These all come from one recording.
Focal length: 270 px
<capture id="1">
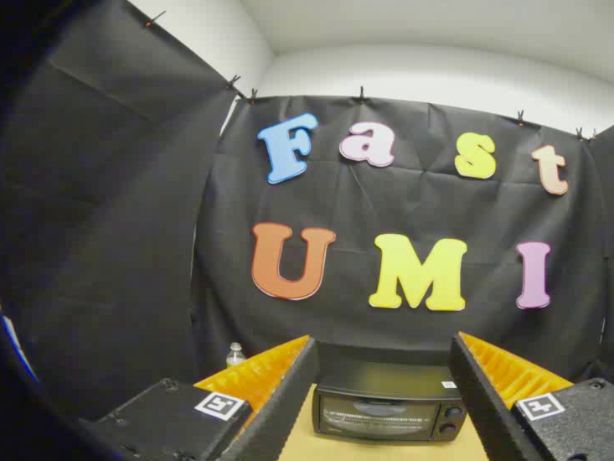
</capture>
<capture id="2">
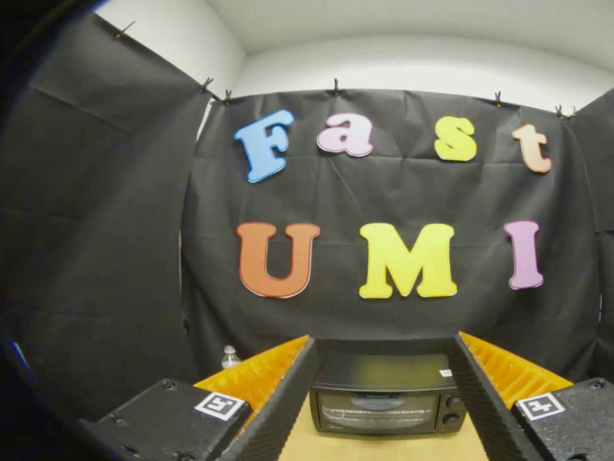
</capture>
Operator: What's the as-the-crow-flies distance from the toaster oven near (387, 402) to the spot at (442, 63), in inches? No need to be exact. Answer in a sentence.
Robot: My estimate is 82 inches.
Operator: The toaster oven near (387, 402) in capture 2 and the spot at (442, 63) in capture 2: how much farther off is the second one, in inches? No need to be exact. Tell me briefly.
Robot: 36 inches behind.
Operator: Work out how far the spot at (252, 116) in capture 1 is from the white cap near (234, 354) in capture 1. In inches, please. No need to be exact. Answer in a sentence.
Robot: My estimate is 45 inches.
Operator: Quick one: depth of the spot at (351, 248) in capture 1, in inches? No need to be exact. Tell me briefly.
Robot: Looks like 37 inches.
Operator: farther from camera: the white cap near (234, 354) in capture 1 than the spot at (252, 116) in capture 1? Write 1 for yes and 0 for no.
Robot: 0
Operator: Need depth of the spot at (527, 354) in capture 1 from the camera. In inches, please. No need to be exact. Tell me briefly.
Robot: 26 inches, roughly.
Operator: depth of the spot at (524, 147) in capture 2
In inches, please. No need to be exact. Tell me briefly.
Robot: Roughly 34 inches.
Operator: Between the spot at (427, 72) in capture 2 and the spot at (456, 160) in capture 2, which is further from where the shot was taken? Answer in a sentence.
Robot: The spot at (427, 72) in capture 2 is farther.
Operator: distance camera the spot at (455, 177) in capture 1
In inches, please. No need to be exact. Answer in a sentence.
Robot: I'd estimate 37 inches.
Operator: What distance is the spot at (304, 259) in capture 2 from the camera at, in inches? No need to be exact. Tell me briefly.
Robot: Around 37 inches.
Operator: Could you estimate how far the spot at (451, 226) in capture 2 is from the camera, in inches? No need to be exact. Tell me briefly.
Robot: 35 inches or so.
